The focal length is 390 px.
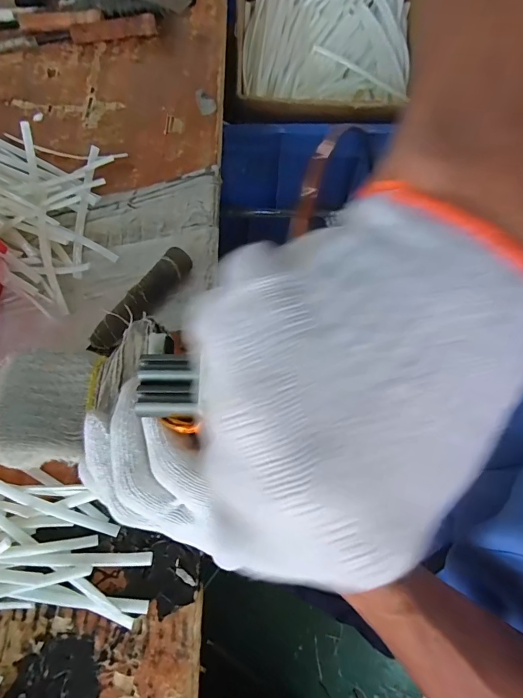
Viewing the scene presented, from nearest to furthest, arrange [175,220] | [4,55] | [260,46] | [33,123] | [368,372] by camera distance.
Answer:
1. [368,372]
2. [175,220]
3. [33,123]
4. [4,55]
5. [260,46]

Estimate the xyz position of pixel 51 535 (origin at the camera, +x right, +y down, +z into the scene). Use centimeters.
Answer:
(-17.5, 15.6, 30.5)

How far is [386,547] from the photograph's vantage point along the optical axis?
0.312 ft

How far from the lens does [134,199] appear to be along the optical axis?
1.513ft

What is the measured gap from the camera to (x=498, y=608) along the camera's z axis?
1.100ft

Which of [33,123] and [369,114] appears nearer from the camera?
[33,123]

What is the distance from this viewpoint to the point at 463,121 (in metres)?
0.120

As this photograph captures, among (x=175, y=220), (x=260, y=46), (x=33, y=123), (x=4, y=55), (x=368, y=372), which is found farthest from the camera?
(x=260, y=46)

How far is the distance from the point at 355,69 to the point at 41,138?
0.599 metres

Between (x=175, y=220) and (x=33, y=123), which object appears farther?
(x=33, y=123)

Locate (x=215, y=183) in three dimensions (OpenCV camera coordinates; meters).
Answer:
(-0.057, -0.200, 0.479)

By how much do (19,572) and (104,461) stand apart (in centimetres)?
18.3

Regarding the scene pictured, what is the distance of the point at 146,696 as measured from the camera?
27.5 centimetres

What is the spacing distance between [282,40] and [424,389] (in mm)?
921

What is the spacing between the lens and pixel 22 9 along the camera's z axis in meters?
0.589

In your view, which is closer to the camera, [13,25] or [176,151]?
[176,151]

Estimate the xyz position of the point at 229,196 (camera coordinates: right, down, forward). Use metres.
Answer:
(-0.065, -0.300, 0.775)

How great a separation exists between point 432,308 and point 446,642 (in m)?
0.241

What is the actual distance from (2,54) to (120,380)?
64.2 centimetres

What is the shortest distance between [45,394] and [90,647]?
0.207 meters

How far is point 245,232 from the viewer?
843 millimetres

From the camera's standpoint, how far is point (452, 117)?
0.397 feet

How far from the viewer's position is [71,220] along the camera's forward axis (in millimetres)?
449
